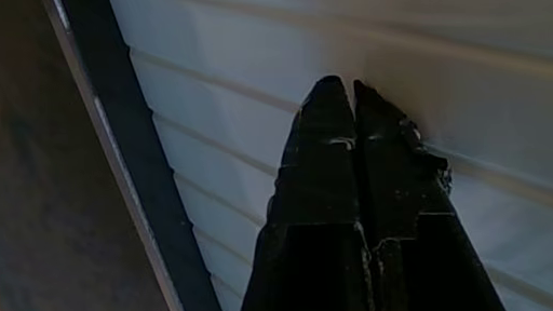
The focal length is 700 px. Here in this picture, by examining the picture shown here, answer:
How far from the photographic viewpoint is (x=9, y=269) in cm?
48.3

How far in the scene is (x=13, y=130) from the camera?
460 mm

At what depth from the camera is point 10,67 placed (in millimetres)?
448

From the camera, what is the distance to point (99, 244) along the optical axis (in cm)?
52.4

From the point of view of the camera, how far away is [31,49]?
453 mm
